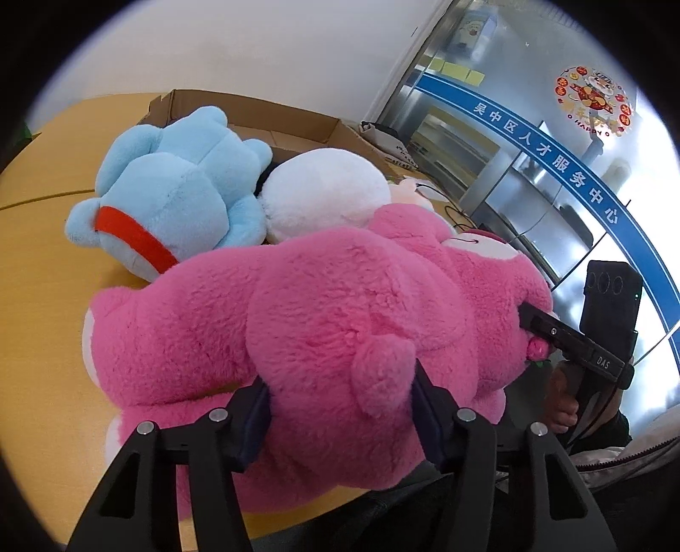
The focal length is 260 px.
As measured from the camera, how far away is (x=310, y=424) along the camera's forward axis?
107 millimetres

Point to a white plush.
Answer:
(323,191)

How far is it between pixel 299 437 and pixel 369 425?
1.32 inches

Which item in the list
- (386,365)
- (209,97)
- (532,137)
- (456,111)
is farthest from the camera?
(456,111)

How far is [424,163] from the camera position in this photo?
3.365 feet

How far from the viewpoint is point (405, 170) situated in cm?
85.2

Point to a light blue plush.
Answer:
(170,200)

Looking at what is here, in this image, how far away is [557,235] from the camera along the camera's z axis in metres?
0.625

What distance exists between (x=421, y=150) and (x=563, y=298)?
33.43 inches

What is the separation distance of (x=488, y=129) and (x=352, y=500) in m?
1.127

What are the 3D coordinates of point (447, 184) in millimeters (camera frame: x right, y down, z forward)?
(450, -432, 957)

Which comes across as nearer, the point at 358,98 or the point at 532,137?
the point at 532,137

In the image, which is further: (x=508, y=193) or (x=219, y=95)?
(x=508, y=193)

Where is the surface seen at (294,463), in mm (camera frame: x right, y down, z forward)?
(-22, 88, 111)

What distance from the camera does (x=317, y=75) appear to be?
759mm

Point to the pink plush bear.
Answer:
(323, 306)

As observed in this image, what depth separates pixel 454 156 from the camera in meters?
0.901

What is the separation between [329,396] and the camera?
10.5cm

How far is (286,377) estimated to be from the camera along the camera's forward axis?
0.351ft

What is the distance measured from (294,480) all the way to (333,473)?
0.068 feet
